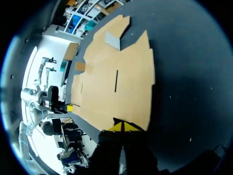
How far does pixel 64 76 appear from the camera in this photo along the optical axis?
3.390ft

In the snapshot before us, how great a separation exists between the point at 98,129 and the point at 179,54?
0.705 ft

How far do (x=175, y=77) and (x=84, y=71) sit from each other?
0.297 meters

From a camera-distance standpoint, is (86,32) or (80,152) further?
(86,32)

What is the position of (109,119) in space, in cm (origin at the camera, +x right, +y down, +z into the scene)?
(-2.4, 5.0, 14.3)

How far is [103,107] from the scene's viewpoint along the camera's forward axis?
160mm

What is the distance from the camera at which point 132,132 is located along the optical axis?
69mm

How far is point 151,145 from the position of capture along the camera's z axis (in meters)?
0.085

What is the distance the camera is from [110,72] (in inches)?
6.29

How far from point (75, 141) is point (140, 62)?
11.225 feet

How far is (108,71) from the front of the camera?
165 mm

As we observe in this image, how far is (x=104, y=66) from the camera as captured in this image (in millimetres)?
179

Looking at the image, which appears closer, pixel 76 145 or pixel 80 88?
pixel 80 88

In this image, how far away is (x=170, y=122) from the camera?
7.6cm

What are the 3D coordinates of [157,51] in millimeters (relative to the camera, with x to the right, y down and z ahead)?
(56, -66, 95)

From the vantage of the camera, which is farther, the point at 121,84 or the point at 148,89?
the point at 121,84

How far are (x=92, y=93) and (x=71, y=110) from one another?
6.04 inches
